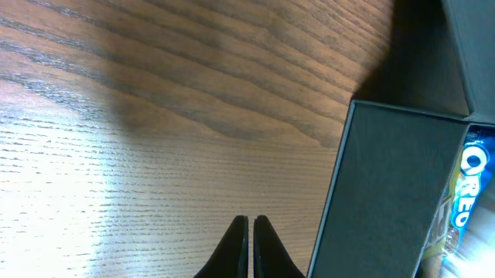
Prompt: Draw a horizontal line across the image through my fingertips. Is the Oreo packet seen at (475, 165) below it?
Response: no

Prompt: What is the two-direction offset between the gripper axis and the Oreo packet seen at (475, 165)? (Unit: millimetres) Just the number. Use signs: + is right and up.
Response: [233, -65]

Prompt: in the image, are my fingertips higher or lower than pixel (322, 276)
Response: higher

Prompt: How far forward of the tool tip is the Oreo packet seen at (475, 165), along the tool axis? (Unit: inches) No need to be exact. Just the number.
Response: 6

